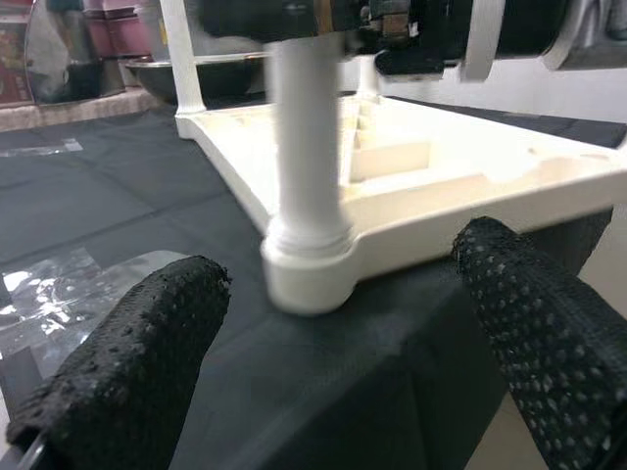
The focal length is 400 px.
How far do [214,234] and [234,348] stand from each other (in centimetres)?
13.8

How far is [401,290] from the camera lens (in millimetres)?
240

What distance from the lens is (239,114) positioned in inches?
23.13

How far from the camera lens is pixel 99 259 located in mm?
287

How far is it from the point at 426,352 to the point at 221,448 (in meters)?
0.113

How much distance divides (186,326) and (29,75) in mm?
1184

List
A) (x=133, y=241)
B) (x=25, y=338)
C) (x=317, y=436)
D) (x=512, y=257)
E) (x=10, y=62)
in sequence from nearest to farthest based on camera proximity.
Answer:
(x=512, y=257), (x=317, y=436), (x=25, y=338), (x=133, y=241), (x=10, y=62)

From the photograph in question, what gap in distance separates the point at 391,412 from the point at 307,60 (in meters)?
0.169

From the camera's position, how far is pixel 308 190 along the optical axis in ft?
0.650

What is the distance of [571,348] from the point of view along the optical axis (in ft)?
0.199

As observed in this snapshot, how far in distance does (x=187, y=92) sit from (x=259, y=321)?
48.8 centimetres

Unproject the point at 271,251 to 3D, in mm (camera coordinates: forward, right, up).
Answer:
(218, -26, -12)

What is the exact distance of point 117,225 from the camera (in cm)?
34.0

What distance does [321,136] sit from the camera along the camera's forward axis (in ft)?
0.611

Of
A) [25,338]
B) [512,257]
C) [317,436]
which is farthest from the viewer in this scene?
[25,338]

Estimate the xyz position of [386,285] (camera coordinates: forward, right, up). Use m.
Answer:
(0.244, 0.041, -0.034)

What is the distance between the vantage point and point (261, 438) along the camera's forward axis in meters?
0.155

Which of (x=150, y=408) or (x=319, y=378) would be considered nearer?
(x=150, y=408)

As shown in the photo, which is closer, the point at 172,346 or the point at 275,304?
the point at 172,346

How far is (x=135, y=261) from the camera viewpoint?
284 millimetres

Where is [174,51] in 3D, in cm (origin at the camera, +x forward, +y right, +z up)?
(57.3, -21.0, 25.7)

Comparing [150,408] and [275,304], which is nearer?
[150,408]

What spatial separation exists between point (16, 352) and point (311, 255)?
0.526 ft
